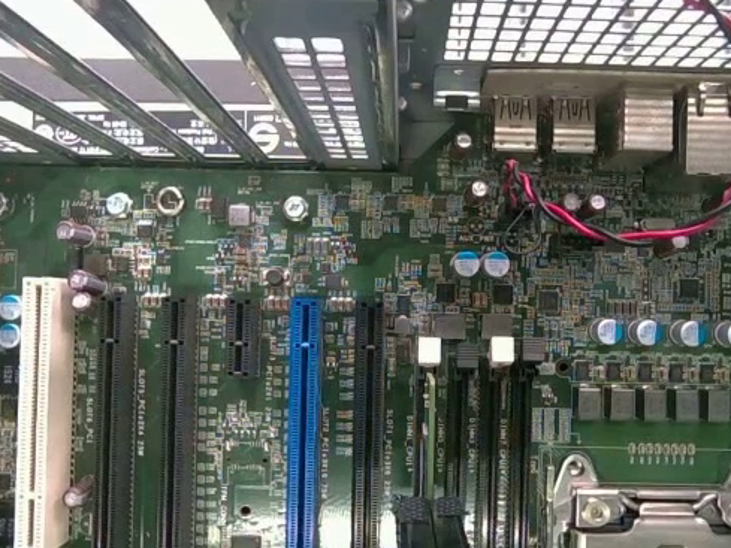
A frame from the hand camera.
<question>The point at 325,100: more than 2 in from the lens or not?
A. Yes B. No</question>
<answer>A</answer>
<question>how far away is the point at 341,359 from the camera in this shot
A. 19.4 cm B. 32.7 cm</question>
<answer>A</answer>
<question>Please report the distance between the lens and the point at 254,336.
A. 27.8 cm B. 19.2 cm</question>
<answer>B</answer>
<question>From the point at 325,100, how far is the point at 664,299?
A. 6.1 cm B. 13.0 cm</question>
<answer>B</answer>
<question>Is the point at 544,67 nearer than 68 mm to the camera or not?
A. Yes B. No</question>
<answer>B</answer>
